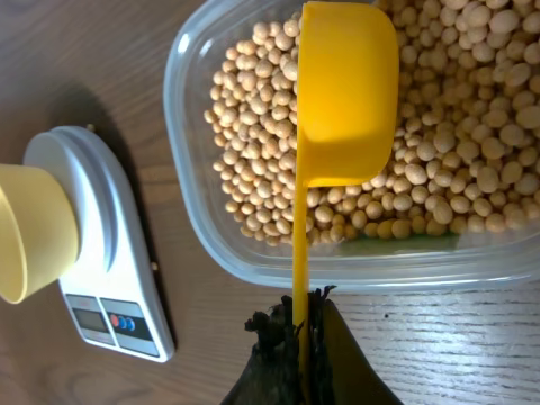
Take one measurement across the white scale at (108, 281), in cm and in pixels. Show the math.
Actual span ≈ 21.9 cm
Edge pixels: (63, 126), (129, 354)
Apparent span = √((129 − 63)² + (354 − 126)²) = 237 px
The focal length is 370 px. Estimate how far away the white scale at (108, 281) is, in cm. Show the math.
Distance = focal length × actual span ÷ apparent span = 370 × 21.9 ÷ 237 = 34.2 cm
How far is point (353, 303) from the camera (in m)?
0.217
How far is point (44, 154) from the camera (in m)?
0.313
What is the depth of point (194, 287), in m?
0.299
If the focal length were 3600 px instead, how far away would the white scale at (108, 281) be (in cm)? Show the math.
Distance = focal length × actual span ÷ apparent span = 3600 × 21.9 ÷ 237 = 332.7 cm
